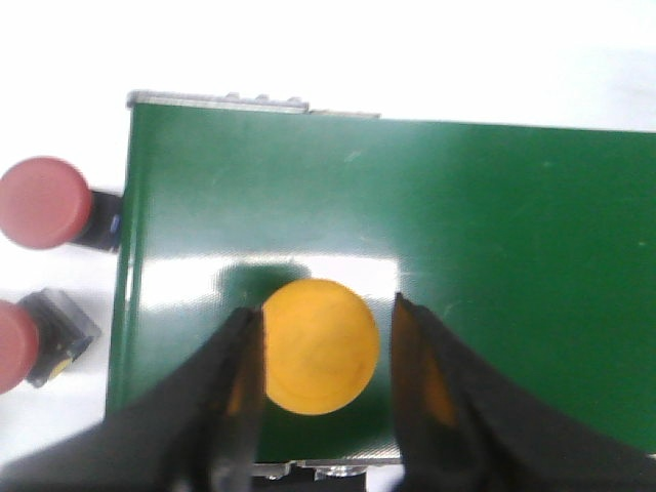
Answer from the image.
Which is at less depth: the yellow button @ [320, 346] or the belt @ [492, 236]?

yellow button

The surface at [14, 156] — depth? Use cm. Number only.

27.7

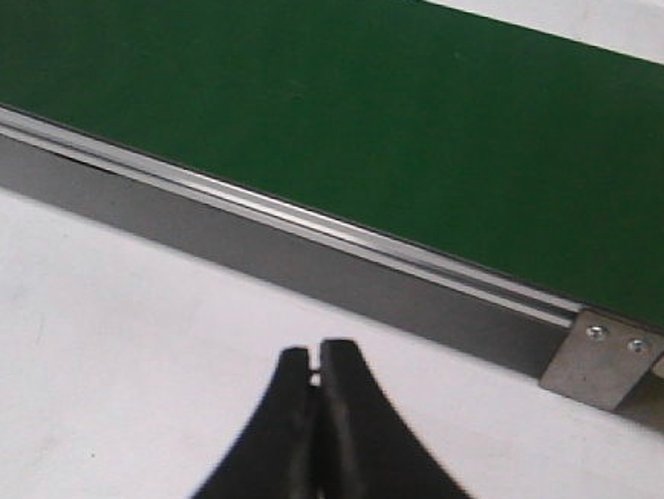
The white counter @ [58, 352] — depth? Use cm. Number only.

34.5

